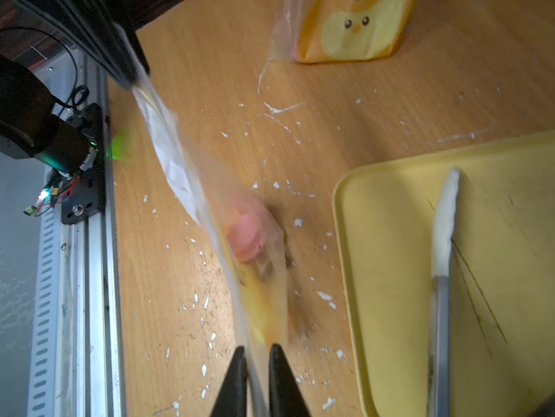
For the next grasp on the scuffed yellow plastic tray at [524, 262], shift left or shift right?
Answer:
Right.
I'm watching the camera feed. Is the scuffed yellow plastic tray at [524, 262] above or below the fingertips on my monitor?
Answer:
Above.
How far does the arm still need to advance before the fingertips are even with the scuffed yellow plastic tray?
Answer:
0.095 metres.
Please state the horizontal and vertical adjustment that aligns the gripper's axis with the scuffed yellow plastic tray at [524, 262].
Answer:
0.209 metres right and 0.025 metres down.
